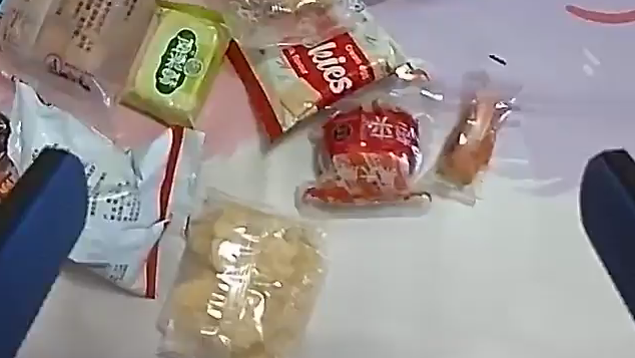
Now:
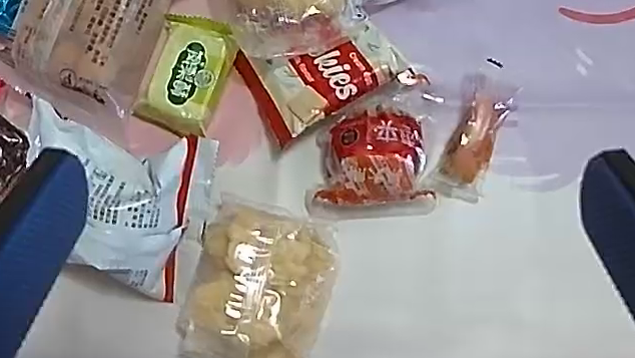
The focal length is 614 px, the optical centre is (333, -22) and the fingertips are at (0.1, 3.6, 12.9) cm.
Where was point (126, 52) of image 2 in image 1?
[114, 38]
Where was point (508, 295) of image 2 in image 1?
[505, 302]
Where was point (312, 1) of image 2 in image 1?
out of view
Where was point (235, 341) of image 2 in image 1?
[216, 342]
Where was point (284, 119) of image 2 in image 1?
[275, 112]
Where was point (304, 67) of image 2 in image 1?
[298, 59]
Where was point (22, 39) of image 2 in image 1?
[9, 22]
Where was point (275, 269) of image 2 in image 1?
[260, 269]
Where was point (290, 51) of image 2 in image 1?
[284, 42]
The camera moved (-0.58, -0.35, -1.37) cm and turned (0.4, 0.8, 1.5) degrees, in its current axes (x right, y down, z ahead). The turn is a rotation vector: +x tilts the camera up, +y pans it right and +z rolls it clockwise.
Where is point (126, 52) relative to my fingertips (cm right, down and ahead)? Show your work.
Match in image 1: (114, 38)
Lens distortion: too large to triangulate
Depth ≈ 31.8 cm
Right of the camera ≈ -11.2 cm
Down from the camera ≈ 4.0 cm
Offset = (right, down, depth) - fingertips = (-11.2, 4.0, 31.8) - (0.1, 3.6, 12.9) = (-11.3, 0.4, 18.9) cm
Between the fingers? no
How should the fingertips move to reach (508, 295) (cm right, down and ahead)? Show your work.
Match in image 1: (505, 302)
Lens distortion: too large to triangulate
Depth ≈ 28.9 cm
Right of the camera ≈ 9.4 cm
Down from the camera ≈ 17.0 cm
Offset = (right, down, depth) - fingertips = (9.4, 17.0, 28.9) - (0.1, 3.6, 12.9) = (9.3, 13.4, 16.0) cm
Between the fingers? no
